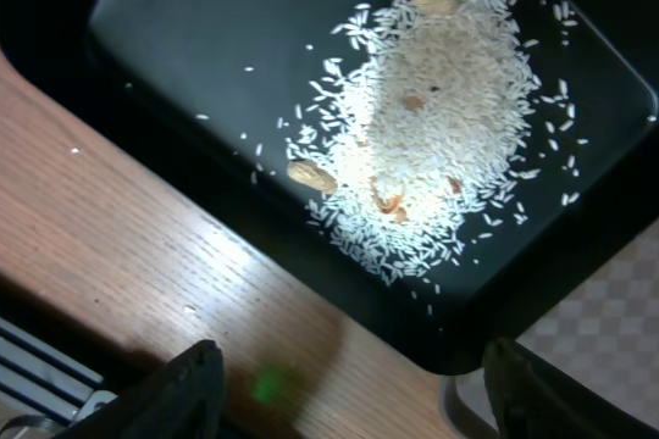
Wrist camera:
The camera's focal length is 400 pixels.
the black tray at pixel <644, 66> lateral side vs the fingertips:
Right.
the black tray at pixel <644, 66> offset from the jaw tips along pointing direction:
12.6 cm.
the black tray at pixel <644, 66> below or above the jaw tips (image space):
Above.
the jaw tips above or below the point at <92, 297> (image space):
Below.
